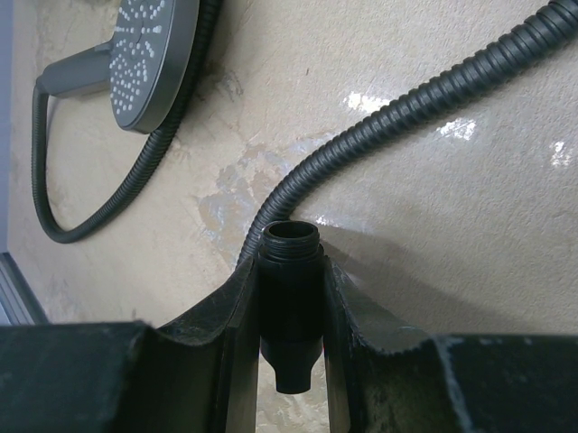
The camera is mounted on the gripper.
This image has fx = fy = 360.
Input: Please compute the straight-line distance between the spot at pixel column 174, row 290 and the spot at pixel column 552, row 291. Answer in millimetres. Digits only.
Output: 229
Input: Out of the spot at pixel column 351, row 256 and the spot at pixel column 552, row 291, which one is the farther away?
Output: spot at pixel column 351, row 256
Input: Along the viewing direction, how far away is the spot at pixel column 291, row 234 in millimetres? Digits only.
Output: 134
Input: How far from the camera would you say the spot at pixel column 155, row 266 is in millimetres? Digits only.
Output: 277
Input: The spot at pixel column 410, row 205 and the spot at pixel column 174, row 290: which is further from the camera?
Output: spot at pixel column 174, row 290
